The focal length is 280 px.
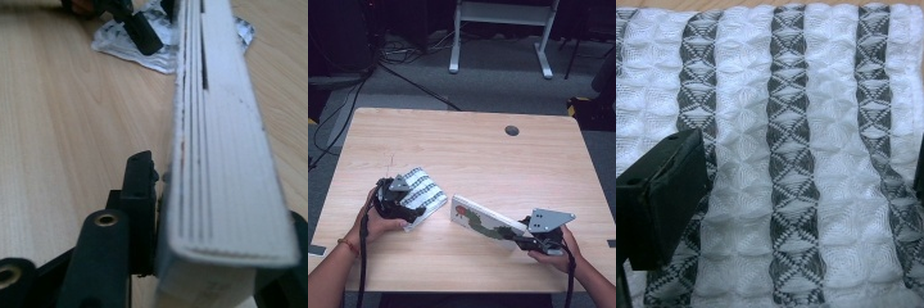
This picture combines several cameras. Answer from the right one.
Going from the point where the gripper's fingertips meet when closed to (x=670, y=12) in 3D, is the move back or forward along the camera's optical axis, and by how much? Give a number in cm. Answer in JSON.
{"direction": "forward", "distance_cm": 2.8}

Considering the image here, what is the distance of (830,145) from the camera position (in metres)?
0.109

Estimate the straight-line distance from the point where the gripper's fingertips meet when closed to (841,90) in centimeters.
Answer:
3.4

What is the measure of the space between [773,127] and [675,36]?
65 millimetres

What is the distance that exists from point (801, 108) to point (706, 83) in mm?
43

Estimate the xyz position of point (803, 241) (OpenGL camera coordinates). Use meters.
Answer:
(0.012, -0.030, -0.094)

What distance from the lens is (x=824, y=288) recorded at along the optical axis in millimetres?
88

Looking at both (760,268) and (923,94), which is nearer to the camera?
(760,268)

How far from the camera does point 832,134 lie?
112 mm

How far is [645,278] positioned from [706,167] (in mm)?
38

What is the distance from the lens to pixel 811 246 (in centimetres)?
9.3

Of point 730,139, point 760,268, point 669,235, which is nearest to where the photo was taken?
point 669,235

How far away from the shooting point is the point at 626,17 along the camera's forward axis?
0.135 metres

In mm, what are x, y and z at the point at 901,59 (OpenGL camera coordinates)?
(61, 43, -123)

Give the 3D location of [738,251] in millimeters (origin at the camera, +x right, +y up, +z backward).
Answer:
(-10, -32, -94)

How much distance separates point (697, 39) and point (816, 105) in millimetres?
64

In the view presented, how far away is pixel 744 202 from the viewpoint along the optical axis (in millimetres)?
101

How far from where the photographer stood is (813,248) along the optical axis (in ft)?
0.306

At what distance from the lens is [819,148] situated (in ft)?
0.358

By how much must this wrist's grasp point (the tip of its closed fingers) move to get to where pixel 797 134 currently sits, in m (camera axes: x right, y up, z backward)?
(-0.008, 0.010, -0.002)

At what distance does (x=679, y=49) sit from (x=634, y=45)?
2.0 cm

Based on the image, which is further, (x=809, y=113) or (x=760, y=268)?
(x=809, y=113)

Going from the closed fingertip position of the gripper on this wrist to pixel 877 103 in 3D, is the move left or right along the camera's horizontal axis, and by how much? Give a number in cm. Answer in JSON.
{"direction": "right", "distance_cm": 2.7}

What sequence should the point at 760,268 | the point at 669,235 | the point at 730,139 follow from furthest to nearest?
the point at 730,139 > the point at 760,268 > the point at 669,235

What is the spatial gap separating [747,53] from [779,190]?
2.67 inches

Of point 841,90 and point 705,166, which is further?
point 841,90

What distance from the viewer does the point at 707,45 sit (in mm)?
130
